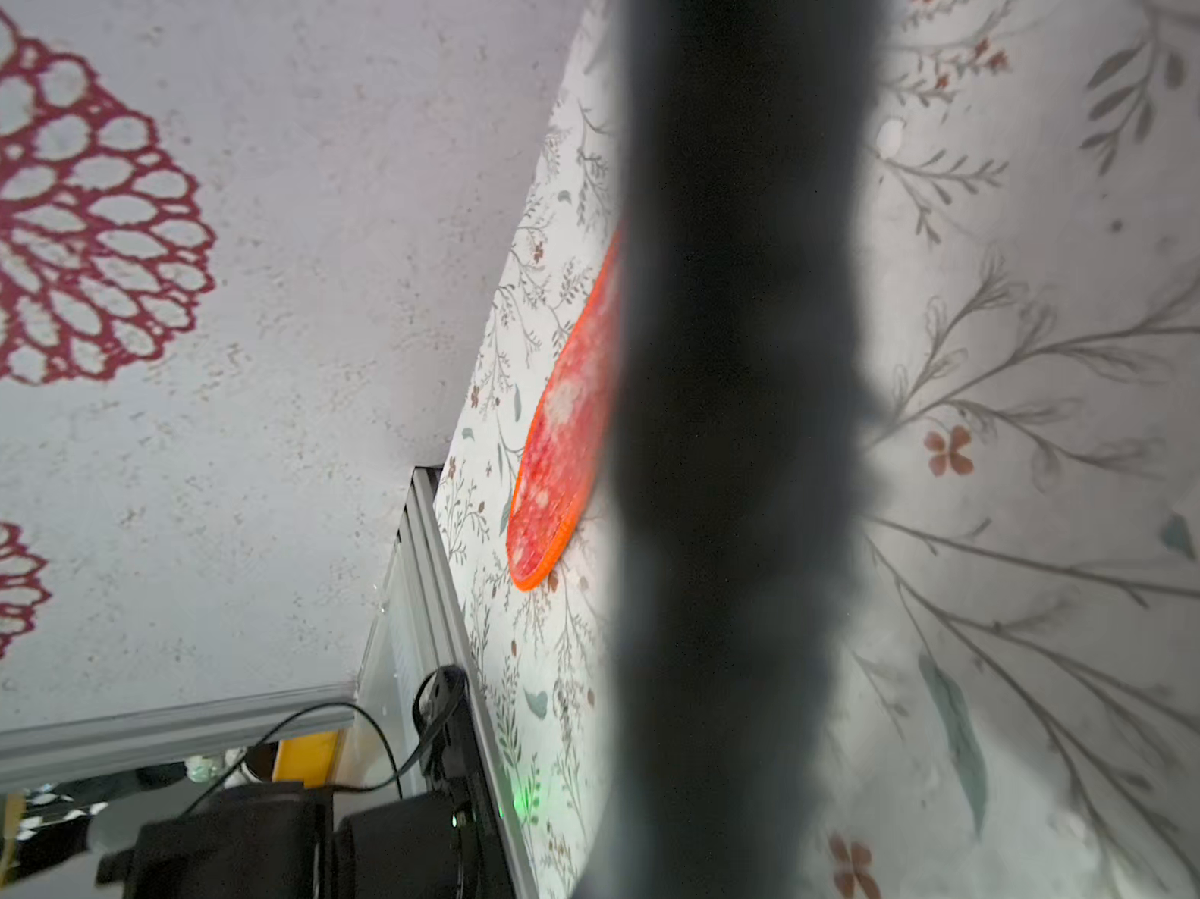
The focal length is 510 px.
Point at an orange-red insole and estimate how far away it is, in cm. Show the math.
Pixel: (567, 427)
Edges: (523, 590), (615, 268)
Size in the image = sqrt((615 - 523)**2 + (590 - 268)**2) = 335 px
True size ~ 16.7 cm
Depth = focal length * true size / size in the image = 510 * 16.7 / 335 = 25.4 cm
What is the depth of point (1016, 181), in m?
0.123
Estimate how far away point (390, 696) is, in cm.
47.5
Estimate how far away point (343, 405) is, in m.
0.455
